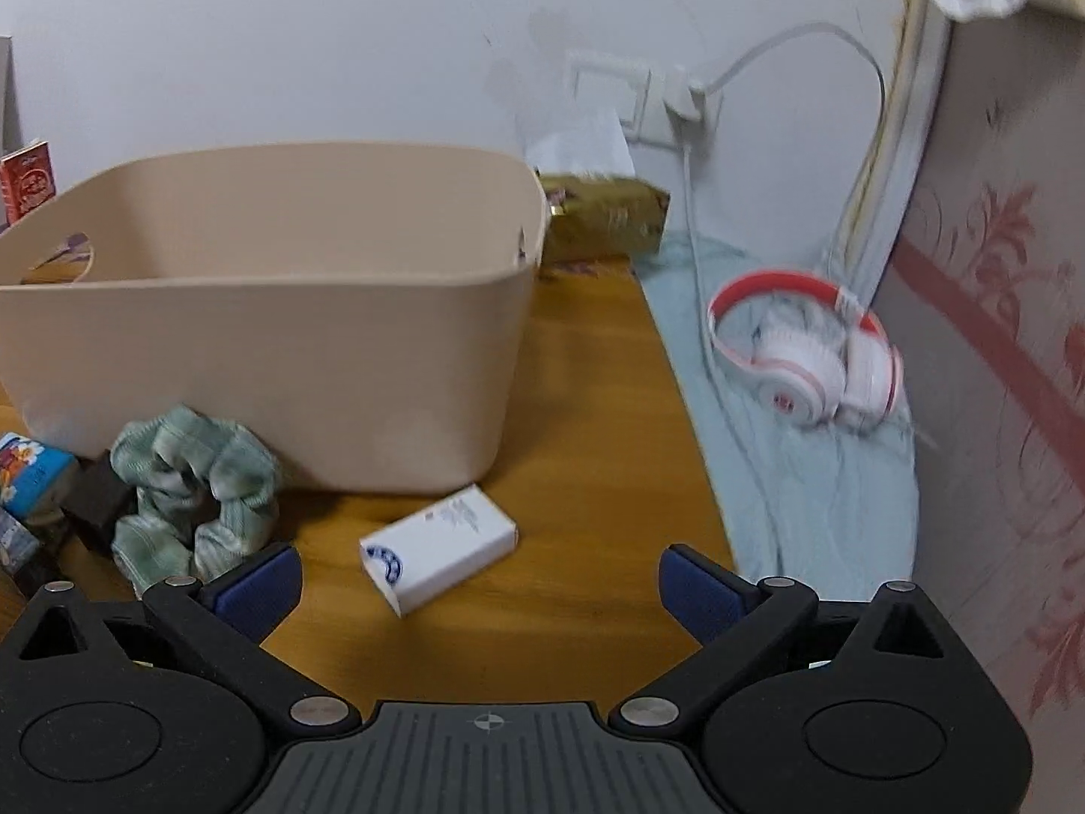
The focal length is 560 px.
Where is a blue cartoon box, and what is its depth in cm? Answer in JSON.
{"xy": [22, 474], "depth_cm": 20.8}
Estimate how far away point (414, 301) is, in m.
0.172
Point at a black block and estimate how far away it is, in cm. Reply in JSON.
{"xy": [97, 500], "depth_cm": 19.5}
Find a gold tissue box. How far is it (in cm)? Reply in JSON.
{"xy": [606, 215], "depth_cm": 44.1}
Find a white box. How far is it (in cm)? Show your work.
Position in the image: (441, 549)
Endpoints: (419, 510), (460, 582)
Apparent size = √((460 − 419)² + (582 − 510)²) = 83 px
Physical size ≈ 3.5 cm
Depth = focal length × physical size ÷ apparent size = 560 × 3.5 ÷ 83 = 23.6 cm
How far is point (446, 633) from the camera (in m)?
0.204
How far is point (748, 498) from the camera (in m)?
0.391
